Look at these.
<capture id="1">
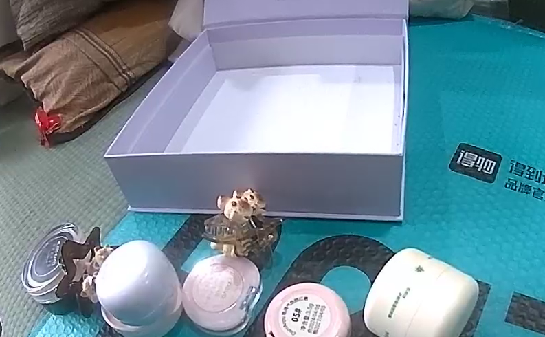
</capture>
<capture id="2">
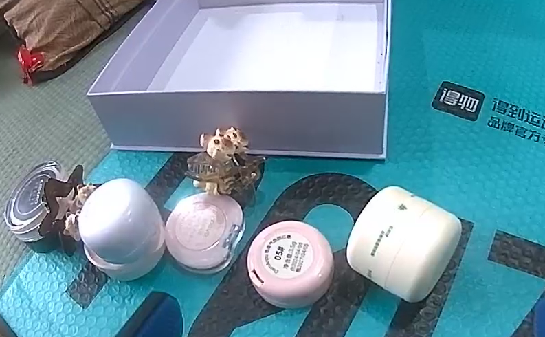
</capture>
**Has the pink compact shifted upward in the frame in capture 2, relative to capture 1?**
yes

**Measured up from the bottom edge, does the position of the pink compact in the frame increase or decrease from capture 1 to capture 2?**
increase

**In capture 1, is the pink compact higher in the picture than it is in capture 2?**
no

